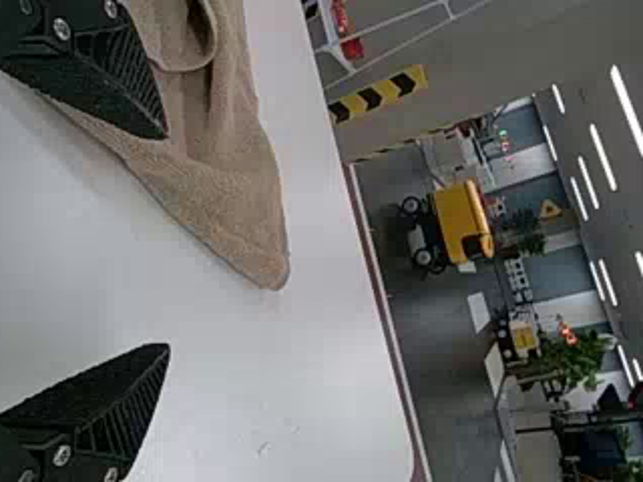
the spot at pixel (613, 368) depth: 12.56 meters
farther from viewpoint the spot at pixel (465, 312) vs the spot at pixel (386, 324): The spot at pixel (465, 312)
farther target (the spot at pixel (272, 400), the spot at pixel (497, 454)): The spot at pixel (497, 454)
